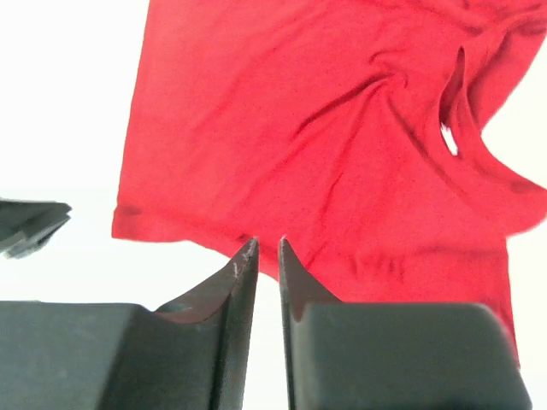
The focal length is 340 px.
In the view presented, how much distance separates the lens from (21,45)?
0.593 m

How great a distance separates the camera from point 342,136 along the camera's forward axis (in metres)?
0.400

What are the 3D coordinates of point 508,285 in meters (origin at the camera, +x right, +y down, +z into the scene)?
(0.218, 0.080, 0.318)

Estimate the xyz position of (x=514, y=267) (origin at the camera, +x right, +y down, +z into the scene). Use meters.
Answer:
(0.223, 0.062, 0.317)

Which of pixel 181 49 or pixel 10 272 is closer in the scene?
pixel 181 49

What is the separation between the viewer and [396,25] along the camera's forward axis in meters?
0.380

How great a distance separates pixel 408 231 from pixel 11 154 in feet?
2.274

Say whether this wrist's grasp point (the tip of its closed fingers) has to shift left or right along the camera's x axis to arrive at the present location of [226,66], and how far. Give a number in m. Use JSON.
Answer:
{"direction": "left", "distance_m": 0.075}

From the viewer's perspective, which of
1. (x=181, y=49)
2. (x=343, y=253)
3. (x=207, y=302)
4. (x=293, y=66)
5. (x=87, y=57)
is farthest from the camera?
(x=87, y=57)

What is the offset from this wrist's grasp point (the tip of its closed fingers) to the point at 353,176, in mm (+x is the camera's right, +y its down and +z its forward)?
(90, -50, 243)

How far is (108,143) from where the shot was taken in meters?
0.593

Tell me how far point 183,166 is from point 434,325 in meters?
0.512

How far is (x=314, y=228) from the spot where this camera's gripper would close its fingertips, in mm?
262

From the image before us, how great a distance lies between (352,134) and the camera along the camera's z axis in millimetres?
396

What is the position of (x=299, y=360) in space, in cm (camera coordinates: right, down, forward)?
(0.3, 2.3, 4.8)

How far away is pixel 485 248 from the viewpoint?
0.329 metres

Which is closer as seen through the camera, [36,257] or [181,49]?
[181,49]

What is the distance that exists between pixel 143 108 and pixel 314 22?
12.33 inches

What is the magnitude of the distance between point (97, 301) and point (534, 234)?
64.1cm

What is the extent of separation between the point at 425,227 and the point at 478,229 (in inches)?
1.95

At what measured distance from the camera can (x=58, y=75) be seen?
0.652 metres

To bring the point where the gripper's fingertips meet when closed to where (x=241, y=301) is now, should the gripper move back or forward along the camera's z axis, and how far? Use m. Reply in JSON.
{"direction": "back", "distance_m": 0.054}

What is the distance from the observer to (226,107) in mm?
482

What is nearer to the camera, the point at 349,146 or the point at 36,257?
the point at 349,146

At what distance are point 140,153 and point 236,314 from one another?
533 millimetres

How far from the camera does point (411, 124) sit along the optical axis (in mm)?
367

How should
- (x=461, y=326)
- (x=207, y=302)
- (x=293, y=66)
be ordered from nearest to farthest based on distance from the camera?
(x=461, y=326)
(x=207, y=302)
(x=293, y=66)
